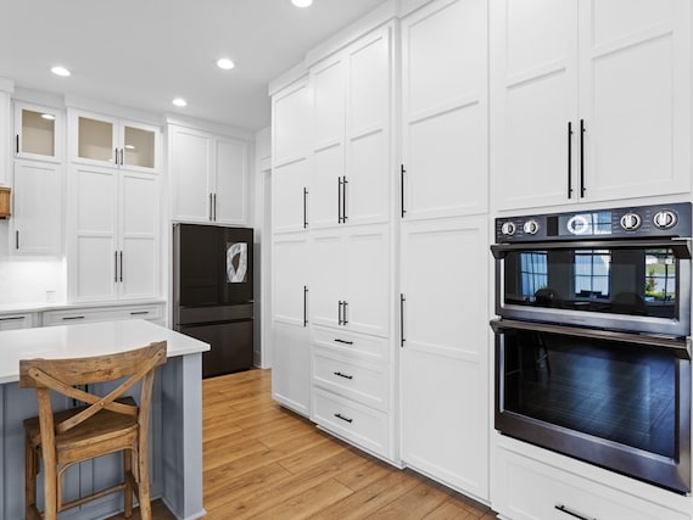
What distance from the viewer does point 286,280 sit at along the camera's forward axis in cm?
349

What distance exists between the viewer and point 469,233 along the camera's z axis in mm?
2159

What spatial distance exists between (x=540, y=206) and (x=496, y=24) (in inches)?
37.6

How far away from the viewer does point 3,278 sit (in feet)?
13.3

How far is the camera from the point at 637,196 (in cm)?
158

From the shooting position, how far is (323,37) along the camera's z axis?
3.01m

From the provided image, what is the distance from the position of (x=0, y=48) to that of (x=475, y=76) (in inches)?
142

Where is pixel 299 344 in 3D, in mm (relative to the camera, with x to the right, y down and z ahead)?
(-395, 700, 3381)

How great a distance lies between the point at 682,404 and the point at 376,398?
5.25ft

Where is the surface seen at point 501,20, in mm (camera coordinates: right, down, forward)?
(769, -1192, 2012)

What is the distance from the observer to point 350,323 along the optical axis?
112 inches

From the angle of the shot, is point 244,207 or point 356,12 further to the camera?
point 244,207

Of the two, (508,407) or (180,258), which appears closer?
(508,407)

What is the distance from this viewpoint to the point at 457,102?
2204mm

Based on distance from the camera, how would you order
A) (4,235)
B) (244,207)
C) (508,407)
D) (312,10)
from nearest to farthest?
(508,407)
(312,10)
(4,235)
(244,207)

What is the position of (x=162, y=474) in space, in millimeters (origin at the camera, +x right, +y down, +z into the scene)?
(-1012, 1180, 2239)

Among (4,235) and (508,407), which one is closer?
(508,407)

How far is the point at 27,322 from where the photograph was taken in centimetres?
376

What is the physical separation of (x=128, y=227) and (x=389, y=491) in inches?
149

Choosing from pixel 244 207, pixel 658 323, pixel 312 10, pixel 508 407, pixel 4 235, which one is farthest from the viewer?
pixel 244 207

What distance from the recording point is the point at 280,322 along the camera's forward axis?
3575 mm

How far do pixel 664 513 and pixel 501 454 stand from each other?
0.65 metres

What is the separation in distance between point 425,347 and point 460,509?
2.77 feet
